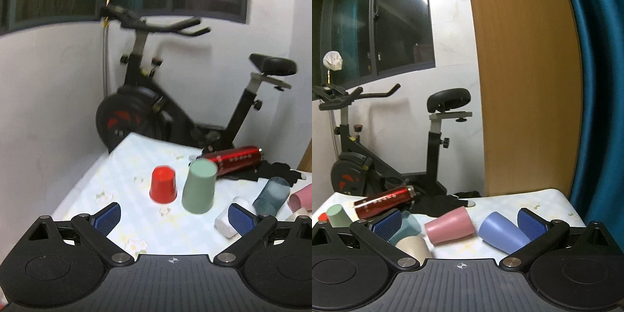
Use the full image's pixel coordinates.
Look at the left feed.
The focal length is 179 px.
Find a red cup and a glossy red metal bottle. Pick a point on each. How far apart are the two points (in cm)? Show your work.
Red cup: at (163, 188), depth ≈ 35.6 cm
Glossy red metal bottle: at (234, 159), depth ≈ 42.8 cm
Gap in the image plane ≈ 18.1 cm
Depth gap = 42.8 - 35.6 = 7.2 cm
Distance = √(gap in the image plane² + depth gap²) = √(18.1² + 7.2²) = 19.5 cm
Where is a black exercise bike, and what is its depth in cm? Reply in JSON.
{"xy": [167, 101], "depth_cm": 83.5}
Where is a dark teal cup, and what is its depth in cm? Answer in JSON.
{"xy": [272, 195], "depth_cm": 33.2}
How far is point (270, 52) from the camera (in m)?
0.761
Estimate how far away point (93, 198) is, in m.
0.373
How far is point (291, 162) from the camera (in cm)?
65.9
